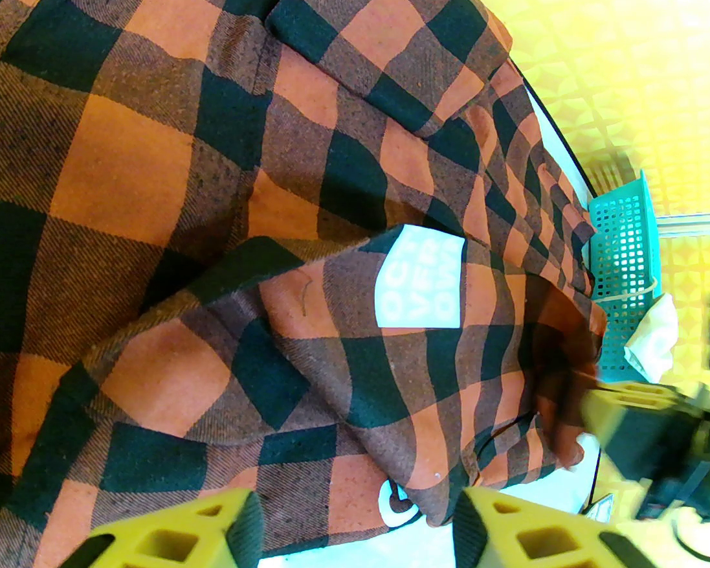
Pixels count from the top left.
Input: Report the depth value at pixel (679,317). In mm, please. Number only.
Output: 668
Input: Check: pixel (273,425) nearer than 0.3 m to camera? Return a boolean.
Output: true
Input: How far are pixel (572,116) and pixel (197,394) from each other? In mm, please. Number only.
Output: 564
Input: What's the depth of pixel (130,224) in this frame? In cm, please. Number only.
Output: 12.5
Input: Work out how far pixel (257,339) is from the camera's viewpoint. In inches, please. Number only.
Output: 6.4
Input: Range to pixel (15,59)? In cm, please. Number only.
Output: 8.8
